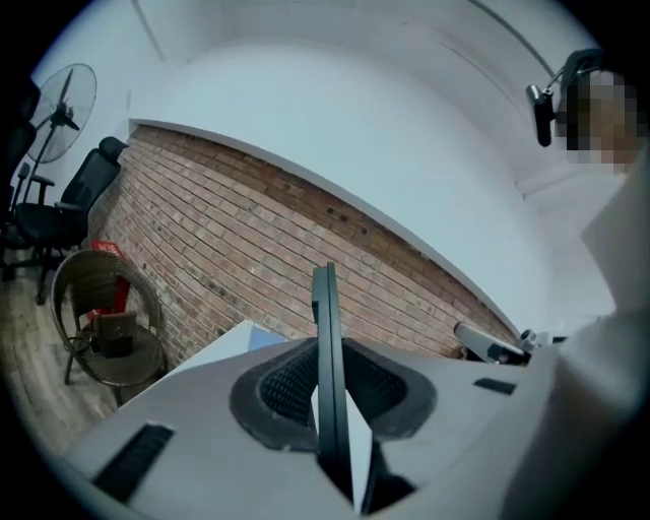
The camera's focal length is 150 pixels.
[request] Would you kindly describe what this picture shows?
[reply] A fisheye view of a room shows a pale tabletop with a dark upright object in front, a partly brick wall, chairs and a fan to the left, and a person with a blurred face at the right.
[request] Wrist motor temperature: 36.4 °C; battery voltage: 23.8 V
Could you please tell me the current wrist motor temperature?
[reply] The wrist motor temperature is 36.4 °C.
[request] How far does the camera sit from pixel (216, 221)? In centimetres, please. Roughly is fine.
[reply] 65
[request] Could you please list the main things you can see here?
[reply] Table, chairs, fan, wall, person, dark gripper-like object
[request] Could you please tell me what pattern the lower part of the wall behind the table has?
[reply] Rows of bricks
